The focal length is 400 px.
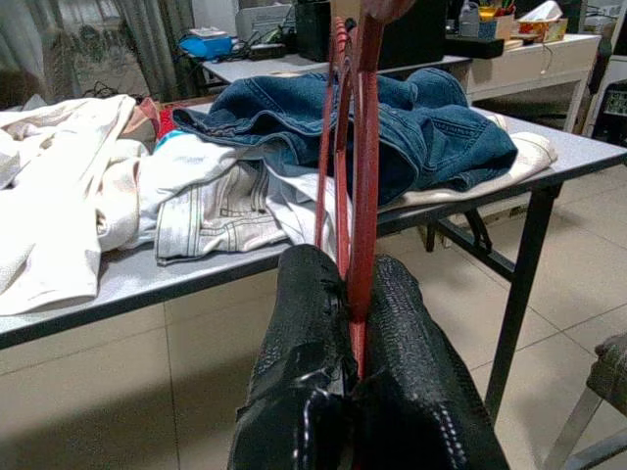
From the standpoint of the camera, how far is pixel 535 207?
56.8 centimetres

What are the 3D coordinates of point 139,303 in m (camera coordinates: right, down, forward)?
(-0.136, 0.056, 0.320)

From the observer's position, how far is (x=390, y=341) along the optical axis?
0.206 feet

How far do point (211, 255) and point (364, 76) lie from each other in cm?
30.9

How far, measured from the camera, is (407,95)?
437 millimetres

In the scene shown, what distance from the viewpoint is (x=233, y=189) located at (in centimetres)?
39.3

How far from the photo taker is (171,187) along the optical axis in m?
0.35

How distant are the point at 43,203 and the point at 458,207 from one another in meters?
0.40

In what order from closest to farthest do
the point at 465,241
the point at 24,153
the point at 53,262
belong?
the point at 53,262 < the point at 24,153 < the point at 465,241

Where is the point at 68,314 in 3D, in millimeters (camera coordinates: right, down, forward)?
(-180, 61, 301)

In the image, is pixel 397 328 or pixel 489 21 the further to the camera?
pixel 489 21

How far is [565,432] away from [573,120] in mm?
1169

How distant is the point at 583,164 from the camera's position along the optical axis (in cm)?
47.1

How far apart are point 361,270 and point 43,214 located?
0.38m

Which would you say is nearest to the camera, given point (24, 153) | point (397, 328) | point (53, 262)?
point (397, 328)

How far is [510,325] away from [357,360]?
753 millimetres

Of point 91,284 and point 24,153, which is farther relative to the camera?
point 24,153

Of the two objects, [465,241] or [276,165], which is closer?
[276,165]

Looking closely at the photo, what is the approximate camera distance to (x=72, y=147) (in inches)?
16.13

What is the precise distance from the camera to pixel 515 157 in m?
0.43

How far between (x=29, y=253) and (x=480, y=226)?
658 mm

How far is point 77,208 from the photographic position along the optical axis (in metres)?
0.35

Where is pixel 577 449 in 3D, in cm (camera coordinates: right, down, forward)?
(59.0, 47.6, 88.3)
